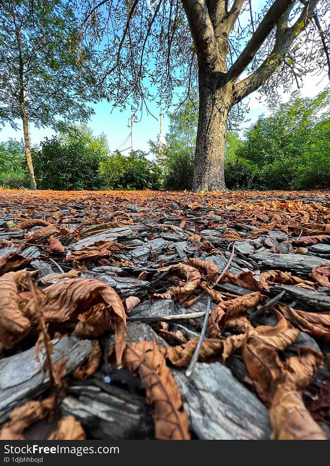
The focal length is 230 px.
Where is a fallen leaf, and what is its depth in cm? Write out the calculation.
Location: (158, 389)
Opposite edges: (137, 342), (180, 439)
Size in pixels = √((180 - 137)² + (439 - 342)²) = 106 px
Actual size ≈ 6.5 cm
Distance from the camera = focal length × actual size / size in pixels = 230 × 6.5 / 106 = 14.1 cm
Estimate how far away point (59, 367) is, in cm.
15.2
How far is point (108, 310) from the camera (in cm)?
17.8
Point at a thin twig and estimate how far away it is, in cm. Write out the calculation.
Location: (200, 341)
Opposite edges: (189, 376), (209, 295)
Size in pixels = √((209 - 189)² + (376 - 295)²) = 83 px
Actual size ≈ 5.8 cm
Distance from the camera = focal length × actual size / size in pixels = 230 × 5.8 / 83 = 16.1 cm
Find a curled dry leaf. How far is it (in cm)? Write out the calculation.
Location: (87, 308)
Opposite edges: (44, 290), (125, 325)
Size in pixels = √((125 - 44)² + (325 - 290)²) = 88 px
Actual size ≈ 7.0 cm
Distance from the camera = focal length × actual size / size in pixels = 230 × 7.0 / 88 = 18.3 cm
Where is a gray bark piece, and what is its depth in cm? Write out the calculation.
Location: (221, 405)
Opposite edges: (172, 370), (268, 438)
Size in pixels = √((268 - 172)² + (438 - 370)²) = 118 px
Actual size ≈ 7.3 cm
Distance from the camera = focal length × actual size / size in pixels = 230 × 7.3 / 118 = 14.2 cm
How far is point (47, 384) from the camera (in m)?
0.146
